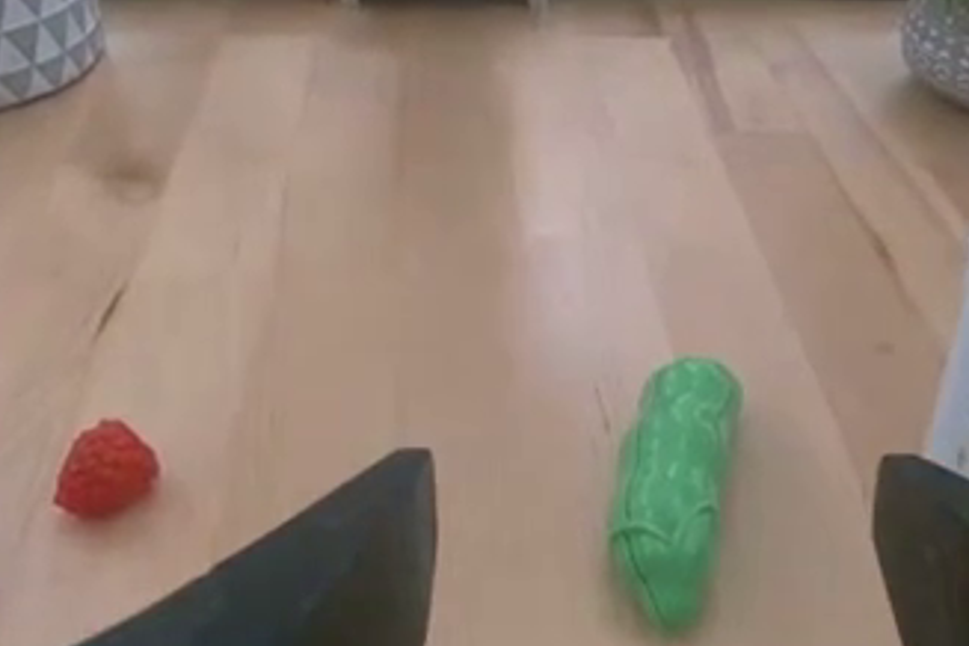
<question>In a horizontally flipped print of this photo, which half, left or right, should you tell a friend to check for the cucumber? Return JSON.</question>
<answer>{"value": "left"}</answer>
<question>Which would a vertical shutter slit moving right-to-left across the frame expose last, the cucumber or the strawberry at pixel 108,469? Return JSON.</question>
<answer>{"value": "the strawberry"}</answer>
